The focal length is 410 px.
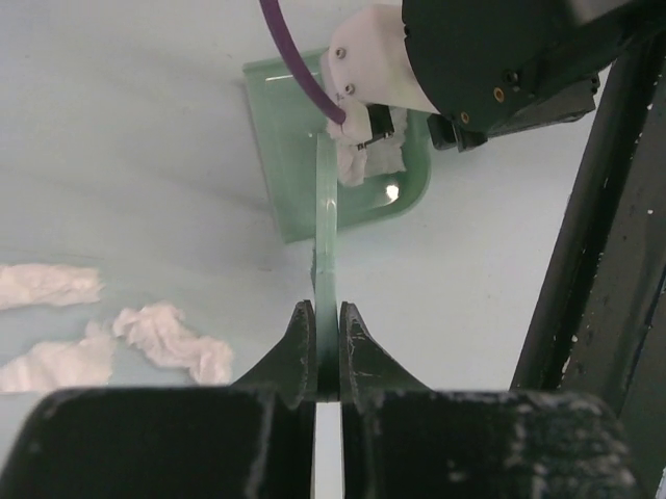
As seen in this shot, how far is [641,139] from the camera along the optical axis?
13.69 inches

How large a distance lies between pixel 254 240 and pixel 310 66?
0.147 metres

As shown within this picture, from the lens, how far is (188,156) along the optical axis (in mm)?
332

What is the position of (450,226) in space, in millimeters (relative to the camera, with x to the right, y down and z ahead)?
(97, -23, 347)

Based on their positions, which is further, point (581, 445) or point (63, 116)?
point (63, 116)

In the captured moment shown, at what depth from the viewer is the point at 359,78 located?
8.08 inches

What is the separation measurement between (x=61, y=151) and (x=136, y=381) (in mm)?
199

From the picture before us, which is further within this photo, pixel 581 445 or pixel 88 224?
pixel 88 224

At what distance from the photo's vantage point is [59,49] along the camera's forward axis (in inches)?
12.64

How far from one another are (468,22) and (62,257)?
34.8 cm

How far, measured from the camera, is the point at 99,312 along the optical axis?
336 millimetres

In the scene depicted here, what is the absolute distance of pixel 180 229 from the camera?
0.335m

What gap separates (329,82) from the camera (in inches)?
8.75

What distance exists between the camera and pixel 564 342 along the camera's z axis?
1.189ft

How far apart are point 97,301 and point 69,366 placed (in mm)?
60

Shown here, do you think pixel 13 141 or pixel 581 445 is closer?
pixel 581 445

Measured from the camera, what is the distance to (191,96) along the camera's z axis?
1.079 ft

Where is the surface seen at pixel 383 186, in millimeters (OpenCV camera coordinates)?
(39, -55, 335)

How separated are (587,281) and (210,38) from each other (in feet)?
1.252

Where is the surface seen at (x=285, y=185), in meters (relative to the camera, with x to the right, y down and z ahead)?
(-0.042, -0.055, 0.335)

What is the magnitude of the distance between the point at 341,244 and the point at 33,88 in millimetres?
277
